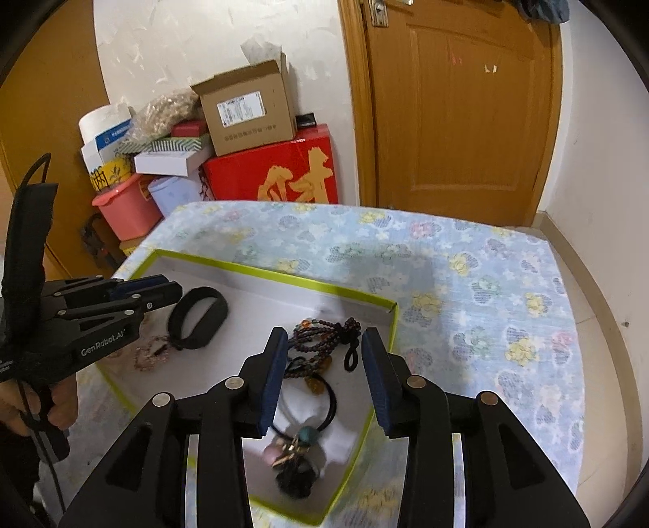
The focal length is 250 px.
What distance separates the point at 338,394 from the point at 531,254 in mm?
252

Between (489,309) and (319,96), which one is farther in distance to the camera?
(319,96)

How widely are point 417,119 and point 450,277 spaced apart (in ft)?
2.345

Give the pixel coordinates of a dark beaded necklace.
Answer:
[324, 336]

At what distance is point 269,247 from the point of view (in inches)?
10.62

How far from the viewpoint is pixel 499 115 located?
60.2 cm

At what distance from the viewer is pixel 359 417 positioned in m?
0.141

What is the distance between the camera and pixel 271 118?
1.931 ft

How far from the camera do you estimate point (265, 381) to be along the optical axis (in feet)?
0.262

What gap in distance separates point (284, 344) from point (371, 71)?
81.2cm

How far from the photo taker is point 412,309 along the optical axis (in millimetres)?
194

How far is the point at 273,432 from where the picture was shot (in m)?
0.139

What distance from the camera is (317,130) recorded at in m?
0.681

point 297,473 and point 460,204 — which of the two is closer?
point 297,473

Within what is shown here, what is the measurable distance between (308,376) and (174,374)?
120 millimetres

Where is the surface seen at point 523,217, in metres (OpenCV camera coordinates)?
(0.996, -0.275, 0.919)

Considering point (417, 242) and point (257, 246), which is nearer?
point (417, 242)

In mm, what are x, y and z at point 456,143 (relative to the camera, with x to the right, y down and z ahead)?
(477, -462, 717)
